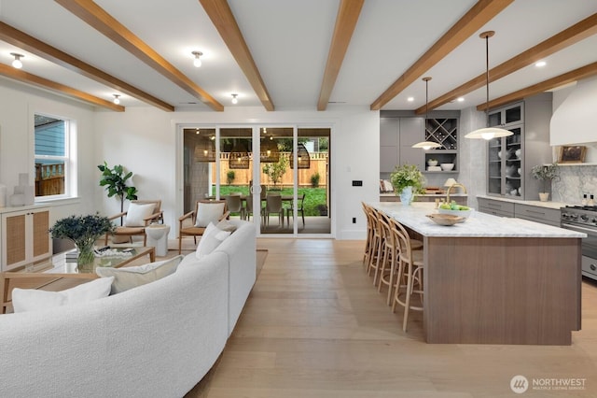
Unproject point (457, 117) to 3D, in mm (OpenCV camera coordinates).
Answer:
(3108, -1595, 6852)

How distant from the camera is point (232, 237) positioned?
9.52 ft

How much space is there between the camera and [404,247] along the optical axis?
10.5ft

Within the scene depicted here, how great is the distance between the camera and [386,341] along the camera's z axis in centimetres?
257

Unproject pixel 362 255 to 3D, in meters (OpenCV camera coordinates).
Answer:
(0.99, 0.87, 5.41)

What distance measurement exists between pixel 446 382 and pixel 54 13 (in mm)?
3974

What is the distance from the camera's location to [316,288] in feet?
12.4

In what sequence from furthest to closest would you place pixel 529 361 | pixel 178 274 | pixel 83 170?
pixel 83 170 > pixel 529 361 > pixel 178 274

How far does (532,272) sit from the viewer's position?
250 cm

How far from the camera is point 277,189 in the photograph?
6945 millimetres

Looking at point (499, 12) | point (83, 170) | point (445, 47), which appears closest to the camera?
point (499, 12)

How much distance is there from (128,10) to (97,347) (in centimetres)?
264

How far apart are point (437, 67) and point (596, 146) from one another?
7.63ft

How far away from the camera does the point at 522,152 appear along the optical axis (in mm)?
5480

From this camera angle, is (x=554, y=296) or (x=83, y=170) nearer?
(x=554, y=296)

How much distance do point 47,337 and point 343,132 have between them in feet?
19.8

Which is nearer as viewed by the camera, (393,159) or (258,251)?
(258,251)

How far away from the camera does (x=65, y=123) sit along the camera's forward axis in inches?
248

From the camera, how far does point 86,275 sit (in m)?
2.88

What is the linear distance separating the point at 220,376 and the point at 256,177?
16.5 feet

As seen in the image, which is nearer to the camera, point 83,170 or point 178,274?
point 178,274

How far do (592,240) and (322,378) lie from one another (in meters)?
3.62

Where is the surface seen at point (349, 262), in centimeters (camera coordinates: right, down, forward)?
(71, 90, 492)
